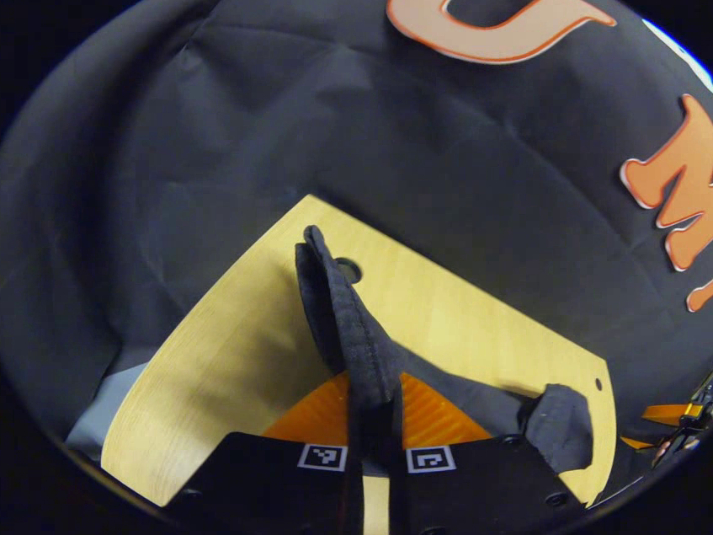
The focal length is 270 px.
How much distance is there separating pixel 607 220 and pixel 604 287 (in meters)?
0.220

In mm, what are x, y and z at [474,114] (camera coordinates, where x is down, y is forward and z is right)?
(-244, 294, 161)

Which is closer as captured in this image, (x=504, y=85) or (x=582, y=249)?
(x=504, y=85)

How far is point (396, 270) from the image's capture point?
1.805ft

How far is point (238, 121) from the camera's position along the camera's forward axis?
0.437 meters

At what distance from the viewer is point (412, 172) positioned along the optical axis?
413 mm

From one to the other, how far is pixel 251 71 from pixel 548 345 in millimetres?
1008

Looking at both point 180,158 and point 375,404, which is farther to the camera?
point 180,158

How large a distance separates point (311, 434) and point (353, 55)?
46.0cm

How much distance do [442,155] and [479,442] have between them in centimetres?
41.2

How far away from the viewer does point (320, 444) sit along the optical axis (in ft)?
0.238

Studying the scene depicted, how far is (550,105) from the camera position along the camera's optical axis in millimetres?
235

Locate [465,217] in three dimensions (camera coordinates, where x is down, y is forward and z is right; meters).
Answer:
(-0.102, 0.453, 0.198)

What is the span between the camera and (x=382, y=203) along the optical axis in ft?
1.611

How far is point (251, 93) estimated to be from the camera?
0.381m

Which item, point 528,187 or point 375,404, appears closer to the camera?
point 375,404

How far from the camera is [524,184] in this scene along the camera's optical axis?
0.357 meters
